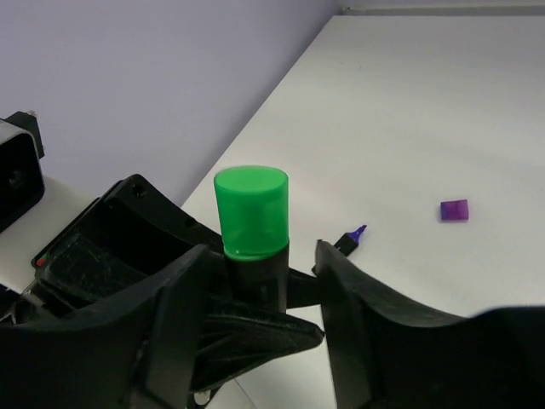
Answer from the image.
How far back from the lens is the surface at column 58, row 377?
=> 5.2 centimeters
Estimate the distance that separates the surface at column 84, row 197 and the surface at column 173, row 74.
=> 52.8 centimeters
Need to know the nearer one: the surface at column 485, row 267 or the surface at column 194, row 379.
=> the surface at column 194, row 379
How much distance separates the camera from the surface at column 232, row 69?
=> 69.9 centimeters
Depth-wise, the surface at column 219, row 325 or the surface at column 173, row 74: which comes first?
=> the surface at column 219, row 325
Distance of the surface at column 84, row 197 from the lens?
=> 17.3 centimeters
